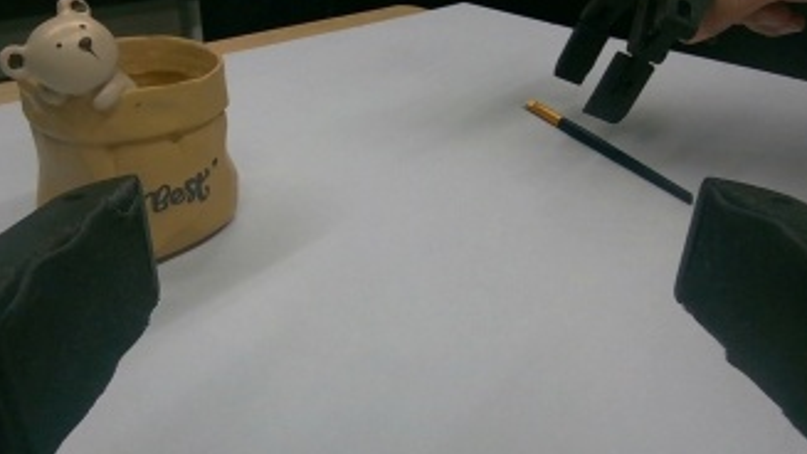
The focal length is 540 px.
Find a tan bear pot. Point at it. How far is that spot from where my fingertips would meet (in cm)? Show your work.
Where the fingertips would meet: pixel (403, 194), depth ≈ 10.8 cm
Tan bear pot: pixel (127, 132), depth ≈ 19.4 cm
Ahead = object depth - fingertip depth = 19.4 - 10.8 = 8.6 cm
Right of the fingertips ≈ -9.7 cm
Down from the fingertips ≈ -2.6 cm
Total distance = √(ahead² + right² + down²) = √(8.6² + (-9.7)² + (-2.6)²) = 13.2 cm
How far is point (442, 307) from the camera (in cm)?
22.0
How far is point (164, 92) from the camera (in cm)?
19.7
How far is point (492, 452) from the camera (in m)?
0.165
